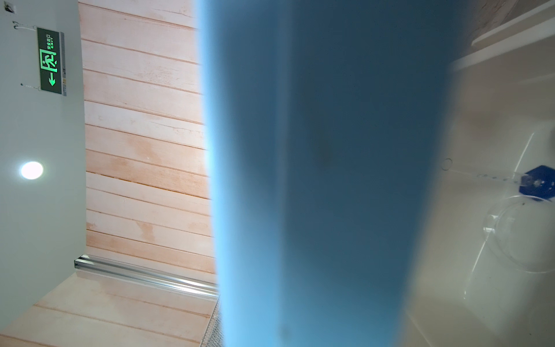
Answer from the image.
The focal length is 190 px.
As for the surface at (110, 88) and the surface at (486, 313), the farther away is the surface at (110, 88).
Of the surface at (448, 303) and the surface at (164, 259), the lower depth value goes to the surface at (448, 303).
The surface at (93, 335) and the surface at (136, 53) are 69.5 cm apart.
